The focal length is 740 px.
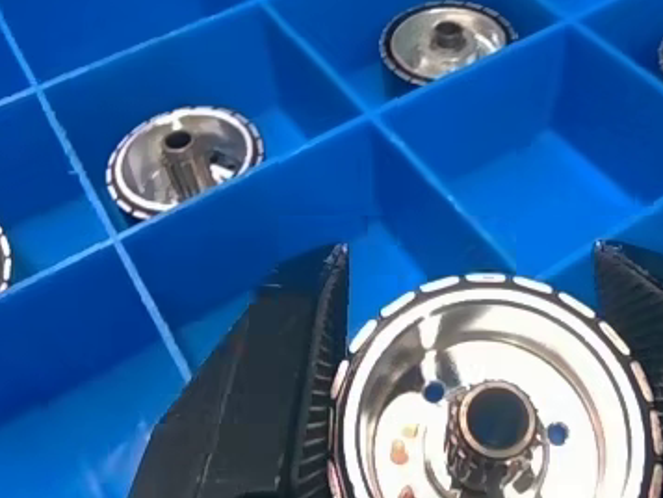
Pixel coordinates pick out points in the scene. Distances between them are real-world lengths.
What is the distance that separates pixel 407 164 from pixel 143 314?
6.1cm

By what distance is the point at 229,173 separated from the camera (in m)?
0.170

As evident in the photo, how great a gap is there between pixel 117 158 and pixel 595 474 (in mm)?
120

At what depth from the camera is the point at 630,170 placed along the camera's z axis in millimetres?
170

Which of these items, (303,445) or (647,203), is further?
(647,203)

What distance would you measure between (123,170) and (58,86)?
2.3 centimetres

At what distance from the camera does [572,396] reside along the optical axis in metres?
0.084

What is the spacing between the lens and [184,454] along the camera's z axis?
69 millimetres

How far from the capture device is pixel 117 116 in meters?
0.174

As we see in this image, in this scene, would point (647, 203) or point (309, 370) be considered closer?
point (309, 370)

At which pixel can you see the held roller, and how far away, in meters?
(496, 435), 0.081 meters

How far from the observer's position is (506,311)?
89mm

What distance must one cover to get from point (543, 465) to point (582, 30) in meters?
0.114

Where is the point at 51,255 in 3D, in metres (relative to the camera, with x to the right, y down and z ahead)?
(-0.065, 0.001, 0.176)

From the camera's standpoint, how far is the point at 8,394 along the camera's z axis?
0.486 ft

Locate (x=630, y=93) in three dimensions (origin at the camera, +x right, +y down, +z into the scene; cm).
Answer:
(6.7, -3.4, 15.8)

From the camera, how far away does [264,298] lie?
91 millimetres

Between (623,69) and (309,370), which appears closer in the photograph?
(309,370)
